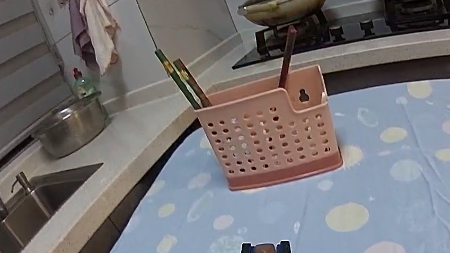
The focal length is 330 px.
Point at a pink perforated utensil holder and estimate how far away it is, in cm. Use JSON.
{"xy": [269, 136], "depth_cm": 46.0}
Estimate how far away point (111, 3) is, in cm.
84.1
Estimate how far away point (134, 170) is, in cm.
62.4
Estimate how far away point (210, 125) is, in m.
0.468
